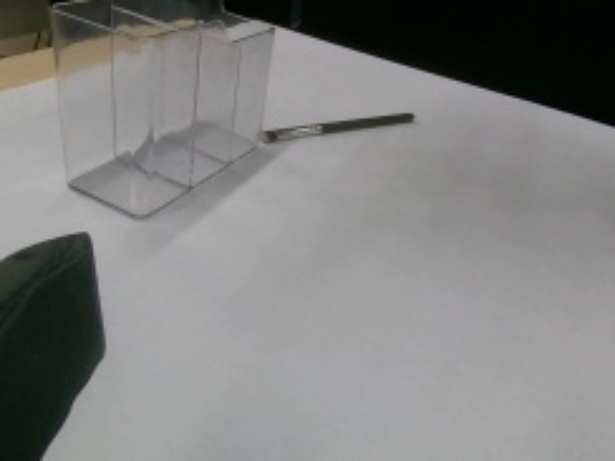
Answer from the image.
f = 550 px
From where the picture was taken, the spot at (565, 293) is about 0.309 m away.
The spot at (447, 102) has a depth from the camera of 0.531 m.
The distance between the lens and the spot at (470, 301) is 0.289 m.
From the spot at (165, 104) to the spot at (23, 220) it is 0.096 m.
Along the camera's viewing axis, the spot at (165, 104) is 0.274 m out.
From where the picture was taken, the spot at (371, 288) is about 0.284 m away.
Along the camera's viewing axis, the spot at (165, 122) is 0.279 m out.
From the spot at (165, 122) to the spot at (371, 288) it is 0.136 m.
